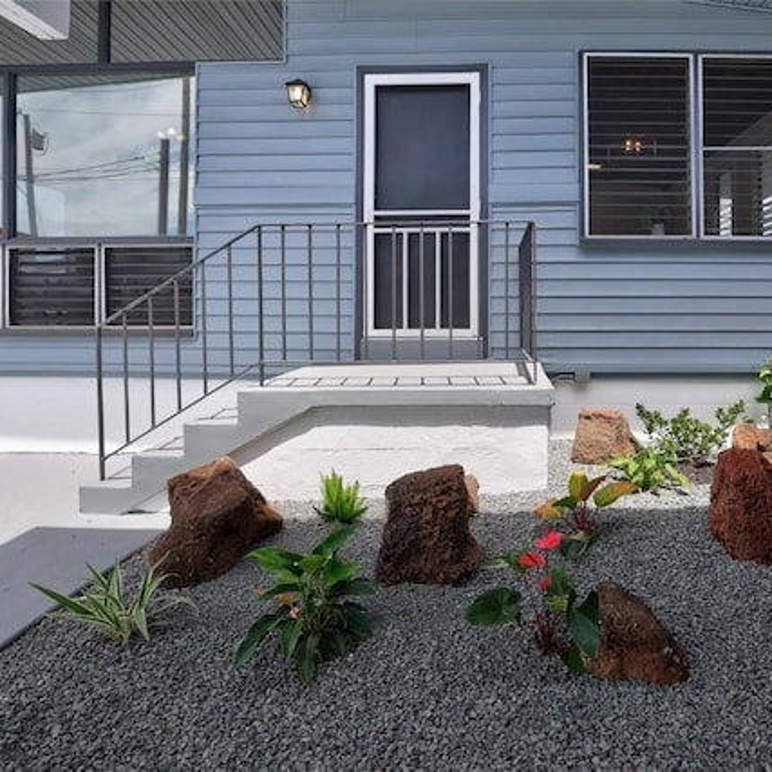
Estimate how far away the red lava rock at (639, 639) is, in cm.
173.0
